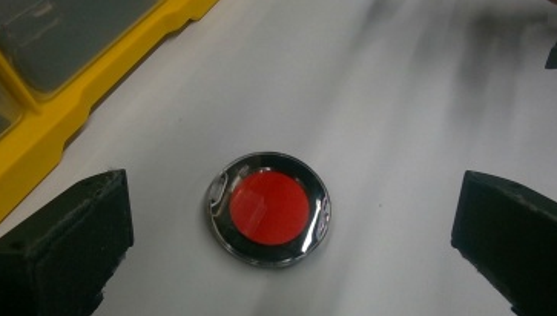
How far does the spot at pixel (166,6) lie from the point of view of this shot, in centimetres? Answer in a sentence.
Relative to the camera, the spot at pixel (166,6) sits at a depth of 22.3 centimetres.
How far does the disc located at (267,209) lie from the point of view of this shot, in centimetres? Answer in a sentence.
Relative to the camera, the disc located at (267,209) sits at a depth of 17.1 centimetres.
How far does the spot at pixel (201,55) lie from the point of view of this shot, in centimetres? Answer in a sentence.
Relative to the camera, the spot at pixel (201,55) sits at a depth of 23.8 centimetres.
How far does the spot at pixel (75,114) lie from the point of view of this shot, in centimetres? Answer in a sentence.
Relative to the camera, the spot at pixel (75,114) sits at a depth of 17.4 centimetres.
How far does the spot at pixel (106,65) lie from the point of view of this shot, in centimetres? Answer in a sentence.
Relative to the camera, the spot at pixel (106,65) sits at a depth of 18.8 centimetres.
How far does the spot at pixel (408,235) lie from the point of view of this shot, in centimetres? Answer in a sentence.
Relative to the camera, the spot at pixel (408,235) sits at a depth of 18.3 centimetres.
